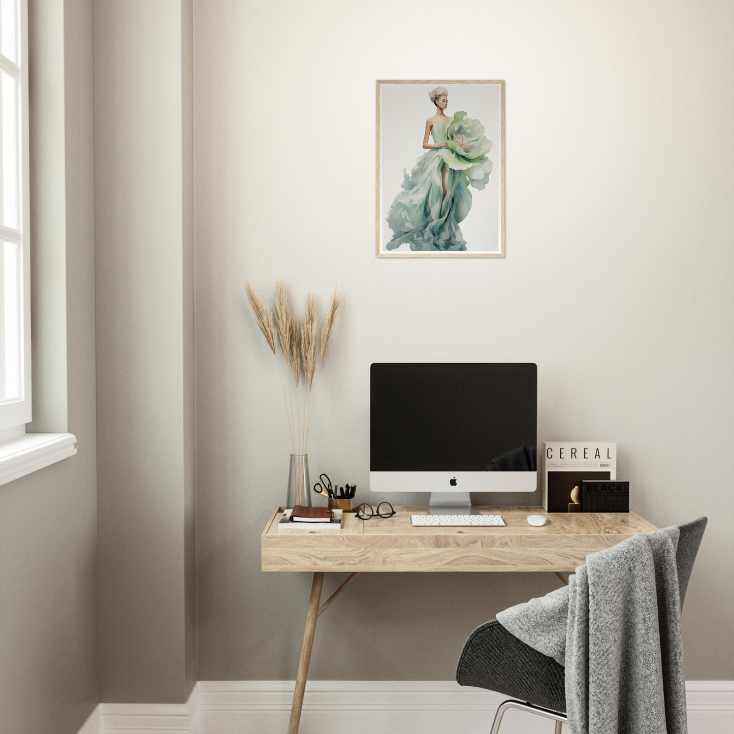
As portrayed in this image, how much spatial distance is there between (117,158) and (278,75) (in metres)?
0.62

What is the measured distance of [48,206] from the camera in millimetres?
1808

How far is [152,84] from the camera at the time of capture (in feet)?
6.69

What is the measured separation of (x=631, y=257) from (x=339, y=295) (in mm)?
1037

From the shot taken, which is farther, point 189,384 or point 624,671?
point 189,384

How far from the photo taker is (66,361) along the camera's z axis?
71.9 inches

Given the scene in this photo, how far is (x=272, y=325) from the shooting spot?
2184 millimetres

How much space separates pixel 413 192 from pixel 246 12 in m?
0.85

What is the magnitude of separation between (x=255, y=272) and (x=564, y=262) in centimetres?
109

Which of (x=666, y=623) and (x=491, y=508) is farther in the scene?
(x=491, y=508)

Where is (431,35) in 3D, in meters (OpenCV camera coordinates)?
(0.22, -1.16, 2.19)

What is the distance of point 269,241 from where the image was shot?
221 cm

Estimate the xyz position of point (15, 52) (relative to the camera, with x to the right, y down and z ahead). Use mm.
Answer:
(-965, -865, 1724)

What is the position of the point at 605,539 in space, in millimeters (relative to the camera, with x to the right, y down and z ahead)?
(700, 507, 1844)

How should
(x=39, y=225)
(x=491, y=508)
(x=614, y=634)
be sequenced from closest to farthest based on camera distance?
(x=614, y=634), (x=39, y=225), (x=491, y=508)

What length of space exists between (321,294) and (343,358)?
24cm

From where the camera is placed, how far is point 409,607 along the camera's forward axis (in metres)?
2.24

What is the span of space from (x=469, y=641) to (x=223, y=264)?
1.45 meters

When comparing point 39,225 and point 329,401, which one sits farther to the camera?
point 329,401

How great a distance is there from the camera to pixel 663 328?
87.1 inches

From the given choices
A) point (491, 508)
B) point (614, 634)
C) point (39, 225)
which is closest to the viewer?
point (614, 634)

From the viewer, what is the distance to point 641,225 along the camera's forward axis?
221 cm

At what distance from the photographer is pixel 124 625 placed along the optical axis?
2074mm
